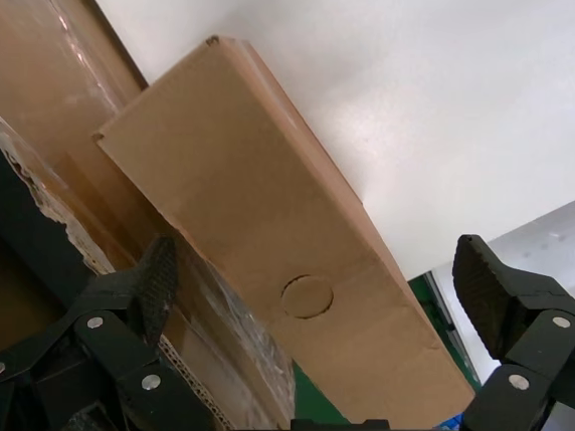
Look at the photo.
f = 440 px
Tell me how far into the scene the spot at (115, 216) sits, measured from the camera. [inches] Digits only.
8.8
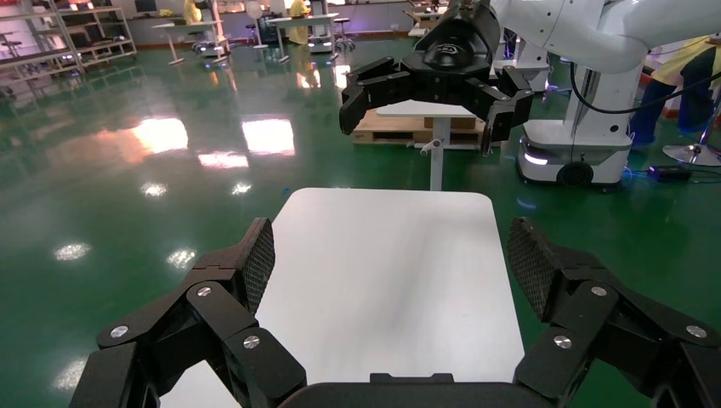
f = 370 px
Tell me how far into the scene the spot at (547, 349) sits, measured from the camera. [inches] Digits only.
3.2
